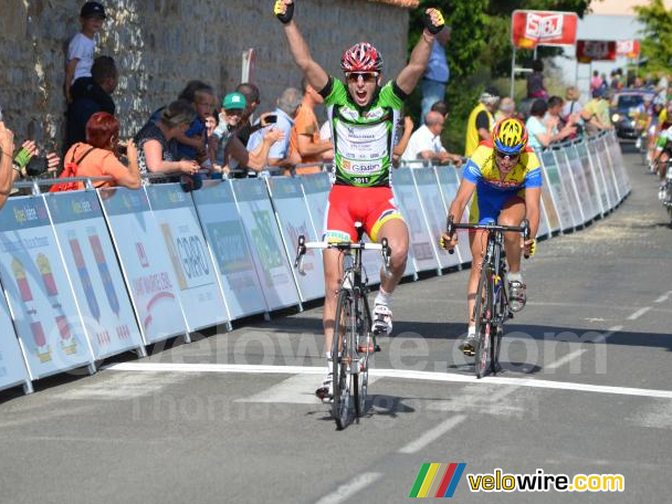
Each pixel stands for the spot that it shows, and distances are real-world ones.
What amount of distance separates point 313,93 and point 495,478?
9.95 m

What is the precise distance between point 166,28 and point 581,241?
8435 mm

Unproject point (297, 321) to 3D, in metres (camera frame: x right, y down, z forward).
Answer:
(-0.36, 0.66, 14.86)

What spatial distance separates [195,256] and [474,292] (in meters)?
2.71

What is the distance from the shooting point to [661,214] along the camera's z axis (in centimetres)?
3226

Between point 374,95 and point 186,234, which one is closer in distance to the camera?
point 374,95

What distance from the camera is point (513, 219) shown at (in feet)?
41.1

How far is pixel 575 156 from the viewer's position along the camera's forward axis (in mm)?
29888

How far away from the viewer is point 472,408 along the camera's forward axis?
32.9 ft

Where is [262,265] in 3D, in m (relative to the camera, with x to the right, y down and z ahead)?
(-0.71, 0.13, 15.09)

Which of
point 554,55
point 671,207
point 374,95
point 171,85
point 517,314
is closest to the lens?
point 374,95

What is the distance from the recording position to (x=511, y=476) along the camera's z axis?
801 centimetres

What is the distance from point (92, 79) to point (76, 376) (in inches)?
195

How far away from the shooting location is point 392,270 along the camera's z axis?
10.4 meters

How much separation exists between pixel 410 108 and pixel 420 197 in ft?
71.9

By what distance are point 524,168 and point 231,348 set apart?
2799mm

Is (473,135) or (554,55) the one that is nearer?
(473,135)

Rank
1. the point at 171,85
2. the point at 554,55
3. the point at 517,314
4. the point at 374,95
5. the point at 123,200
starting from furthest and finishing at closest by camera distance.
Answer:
the point at 554,55 > the point at 171,85 > the point at 517,314 > the point at 123,200 > the point at 374,95

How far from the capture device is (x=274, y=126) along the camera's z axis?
56.8 ft

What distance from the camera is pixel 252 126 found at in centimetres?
1706

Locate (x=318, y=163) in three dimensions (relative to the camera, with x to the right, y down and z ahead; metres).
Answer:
(-0.19, -0.98, 17.10)

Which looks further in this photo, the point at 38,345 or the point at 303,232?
the point at 303,232

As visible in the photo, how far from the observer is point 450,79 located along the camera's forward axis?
4696 cm
